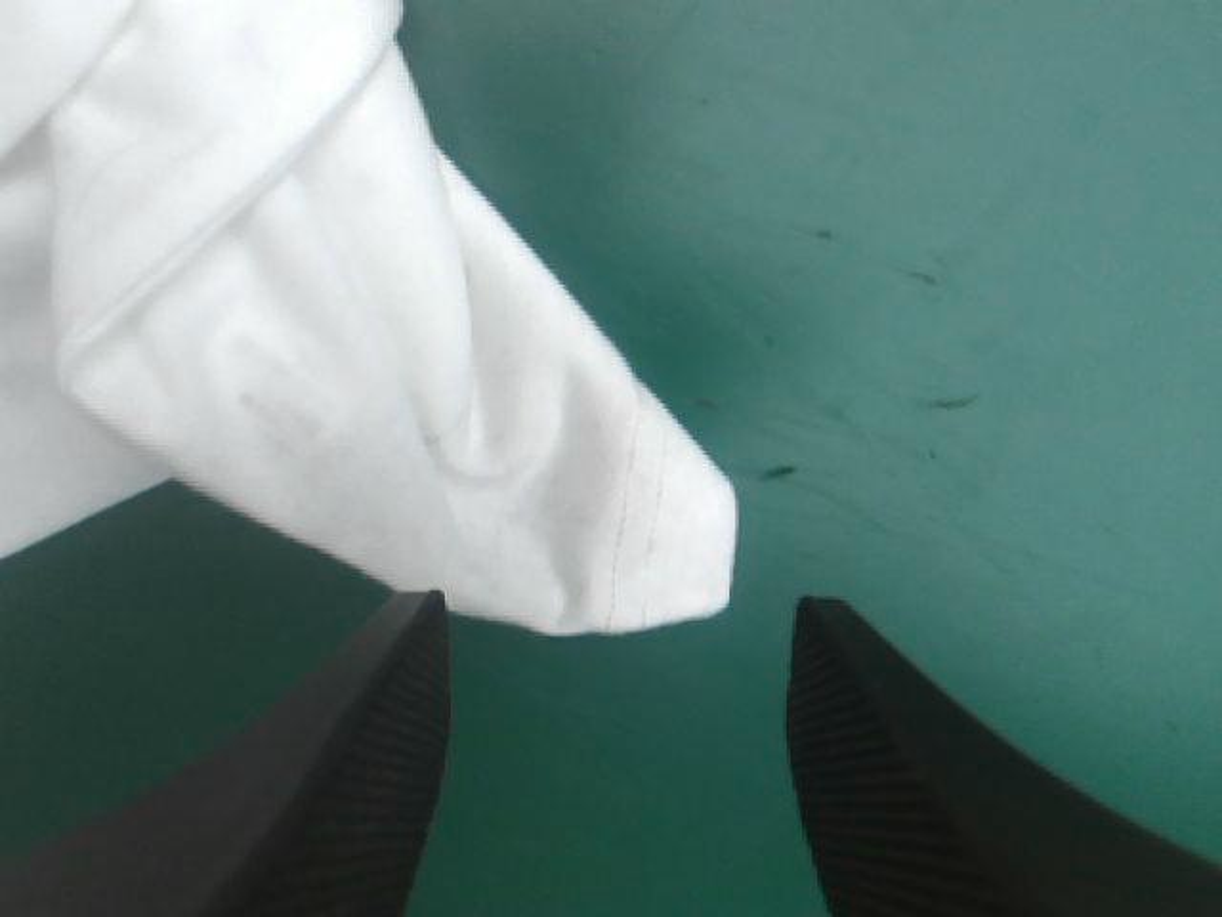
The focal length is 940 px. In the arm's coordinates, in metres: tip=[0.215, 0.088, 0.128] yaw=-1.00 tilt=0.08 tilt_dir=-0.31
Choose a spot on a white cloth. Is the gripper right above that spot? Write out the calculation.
White cloth: pixel (264, 304)
Spot straight below the gripper: (603, 542)
Error right in the picture ≈ -0.050 m
Error up in the picture ≈ 0.041 m
Picture right, in the arm's axes = (cos(yaw), sin(yaw)) = (cos(-1.00), sin(-1.00)) = (0.540, -0.841)
Picture up, in the arm's axes = (-sin(yaw), cos(yaw)) = (0.841, 0.540)
Move = error right · picture right + error up · picture up = -0.050 · (0.540, -0.841) + 0.041 · (0.841, 0.540) = (0.007, 0.064) m
New position = tip + move = (0.215, 0.088) + (0.007, 0.064) = (0.222, 0.152) m
Length of the move = √(0.007² + 0.064²) = 0.064 m
Lined up (within 0.02 m)? 0.064 ≥ 0.02, so no
